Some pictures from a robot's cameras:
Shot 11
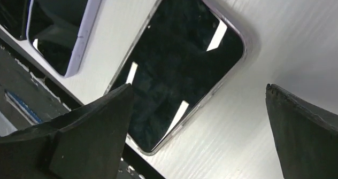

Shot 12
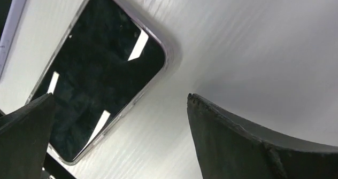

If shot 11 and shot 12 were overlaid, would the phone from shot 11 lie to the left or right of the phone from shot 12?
right
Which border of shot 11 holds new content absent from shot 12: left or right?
left
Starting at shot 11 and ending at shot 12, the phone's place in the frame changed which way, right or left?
left
